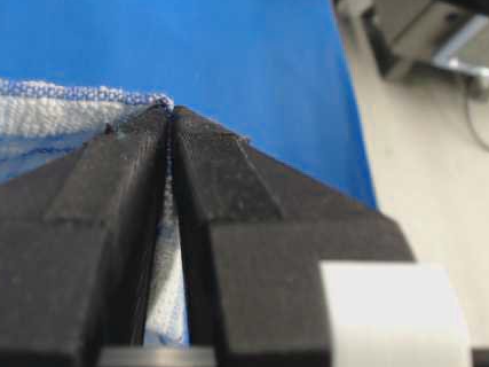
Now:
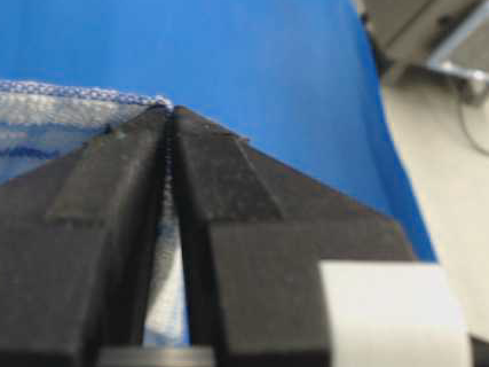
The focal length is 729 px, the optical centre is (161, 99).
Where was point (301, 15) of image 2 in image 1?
[292, 68]
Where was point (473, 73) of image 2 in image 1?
[480, 70]
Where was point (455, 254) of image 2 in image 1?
[457, 253]
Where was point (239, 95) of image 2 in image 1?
hidden
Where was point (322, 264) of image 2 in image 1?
on the gripper
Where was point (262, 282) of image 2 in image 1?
on the gripper
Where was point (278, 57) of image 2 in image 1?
[266, 117]
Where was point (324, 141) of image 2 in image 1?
hidden
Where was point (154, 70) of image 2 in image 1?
hidden
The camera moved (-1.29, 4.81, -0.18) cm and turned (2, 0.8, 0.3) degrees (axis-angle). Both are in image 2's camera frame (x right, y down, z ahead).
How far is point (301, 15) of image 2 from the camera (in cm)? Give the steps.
Match in image 1: (292, 68)
Lens distortion: small
Without the rotation = (292, 68) rotated by (-2, -0.8, -0.3) degrees = (281, 93)
Shift in y = 93 - 15 = 78 px
Pixels from centre = 93 - 99 = -6 px
Depth = (focal length · move down - pixels from centre · move ahead) / shift = (729 · 4.81 - (-6) · (-0.18)) / 78 = (3506.49 - 1.08) / 78 = 3505.41 / 78 = 44.9 cm
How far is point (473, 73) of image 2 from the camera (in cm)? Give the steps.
Match in image 1: (480, 70)
Lens distortion: small
Without the rotation = (480, 70) rotated by (-2, -0.8, -0.3) degrees = (468, 94)
Shift in y = 94 - 73 = 21 px
Pixels from centre = 94 - 99 = -5 px
Depth = (focal length · move down - pixels from centre · move ahead) / shift = (729 · 4.81 - (-5) · (-0.18)) / 21 = (3506.49 - 0.9) / 21 = 3505.59 / 21 = 166.9 cm
